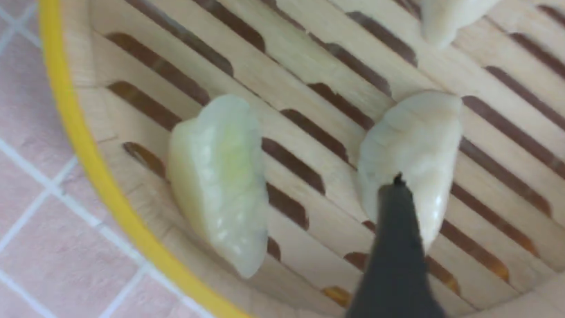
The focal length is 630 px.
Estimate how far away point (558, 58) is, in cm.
20.8
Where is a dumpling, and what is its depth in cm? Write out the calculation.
Location: (214, 164)
Edge pixels: (208, 104), (225, 259)
Size in the image = √((225 − 208)² + (259 − 104)²) = 156 px
Physical size ≈ 4.8 cm
Depth = focal length × physical size ÷ size in the image = 630 × 4.8 ÷ 156 = 19.4 cm
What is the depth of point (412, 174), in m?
0.192
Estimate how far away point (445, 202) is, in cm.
19.5
